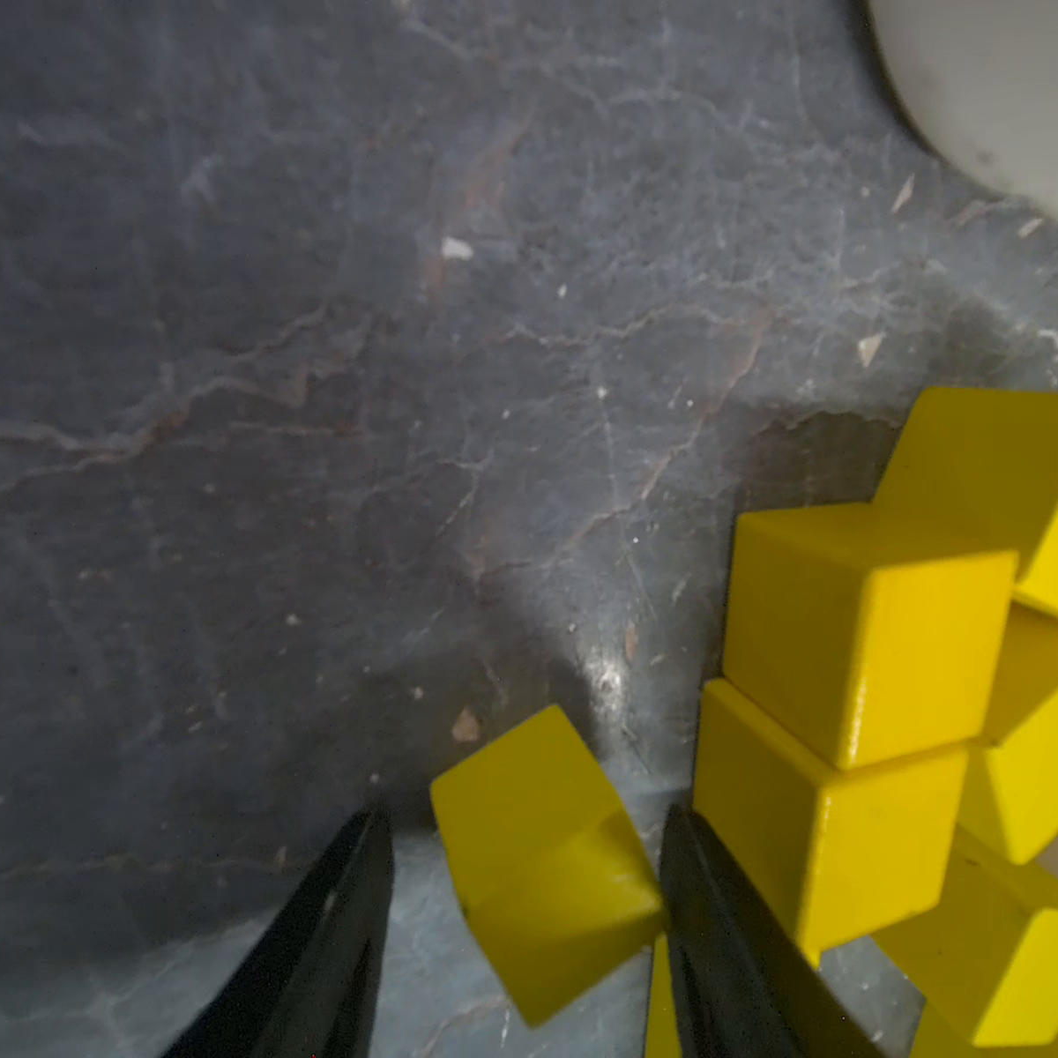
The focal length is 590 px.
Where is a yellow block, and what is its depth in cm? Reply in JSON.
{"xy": [547, 881], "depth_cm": 7.8}
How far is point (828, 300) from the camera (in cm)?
10.1
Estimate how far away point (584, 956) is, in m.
0.08
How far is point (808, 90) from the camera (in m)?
0.09
